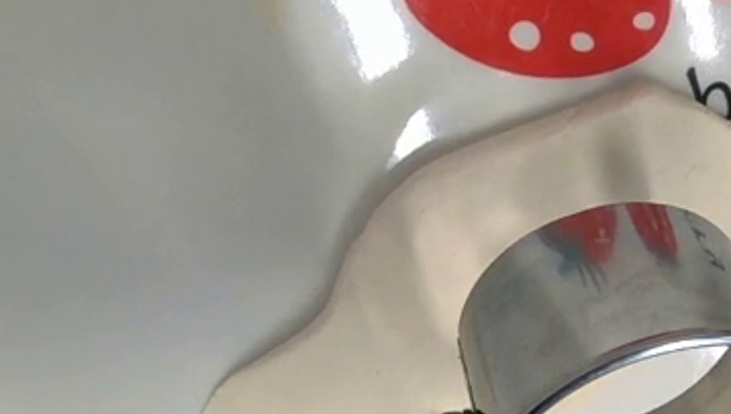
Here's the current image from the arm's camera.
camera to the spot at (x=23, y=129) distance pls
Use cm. 15.8 centimetres
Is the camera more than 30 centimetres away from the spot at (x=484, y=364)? No
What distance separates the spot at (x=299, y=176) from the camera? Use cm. 17.0 centimetres
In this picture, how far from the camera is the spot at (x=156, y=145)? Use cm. 16.3 centimetres
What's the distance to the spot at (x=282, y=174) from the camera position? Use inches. 6.7 inches
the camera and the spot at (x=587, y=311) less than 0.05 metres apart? No
